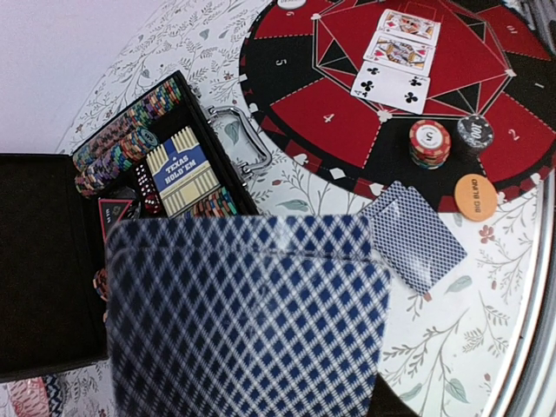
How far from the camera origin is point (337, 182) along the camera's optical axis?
0.940ft

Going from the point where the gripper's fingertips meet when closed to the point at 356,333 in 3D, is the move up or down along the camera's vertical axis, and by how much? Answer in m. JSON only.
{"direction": "up", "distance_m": 0.026}

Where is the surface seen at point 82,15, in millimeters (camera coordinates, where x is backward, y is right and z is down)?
(-375, -345, -338)

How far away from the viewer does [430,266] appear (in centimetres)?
23.9

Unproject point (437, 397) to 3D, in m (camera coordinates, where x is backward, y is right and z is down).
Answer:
(-0.198, 0.144, 0.171)

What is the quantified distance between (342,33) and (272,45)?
0.328 feet

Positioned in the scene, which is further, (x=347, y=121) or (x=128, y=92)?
(x=128, y=92)

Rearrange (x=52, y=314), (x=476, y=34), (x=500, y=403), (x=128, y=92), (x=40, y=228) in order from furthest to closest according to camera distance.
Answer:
(x=128, y=92) > (x=476, y=34) > (x=40, y=228) > (x=52, y=314) > (x=500, y=403)

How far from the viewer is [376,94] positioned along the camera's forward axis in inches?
12.11

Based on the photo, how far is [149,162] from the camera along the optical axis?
318mm

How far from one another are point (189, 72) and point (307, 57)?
0.574 ft

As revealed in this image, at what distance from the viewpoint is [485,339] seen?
204mm

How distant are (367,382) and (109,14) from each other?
25.19 inches

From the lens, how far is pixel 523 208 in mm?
230

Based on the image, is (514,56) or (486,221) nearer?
(486,221)

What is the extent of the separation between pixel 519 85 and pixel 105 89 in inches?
25.56

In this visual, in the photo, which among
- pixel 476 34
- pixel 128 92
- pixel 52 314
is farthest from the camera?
pixel 128 92

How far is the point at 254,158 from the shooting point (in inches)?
12.60

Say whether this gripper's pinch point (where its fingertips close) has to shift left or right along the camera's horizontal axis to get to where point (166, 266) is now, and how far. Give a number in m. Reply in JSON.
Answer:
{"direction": "left", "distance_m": 0.020}

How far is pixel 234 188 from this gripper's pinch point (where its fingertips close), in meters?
0.195

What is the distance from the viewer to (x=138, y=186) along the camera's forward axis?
32.3cm

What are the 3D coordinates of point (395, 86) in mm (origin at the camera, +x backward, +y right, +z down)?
(-304, 138, -136)

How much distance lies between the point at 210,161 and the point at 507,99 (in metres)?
0.361

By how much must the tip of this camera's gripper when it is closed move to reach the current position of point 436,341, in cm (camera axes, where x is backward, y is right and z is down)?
(-12.3, 14.2, 6.9)

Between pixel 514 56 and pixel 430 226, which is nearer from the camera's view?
pixel 430 226

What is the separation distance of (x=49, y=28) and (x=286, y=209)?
1.609ft

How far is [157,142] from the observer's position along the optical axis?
1.133 ft
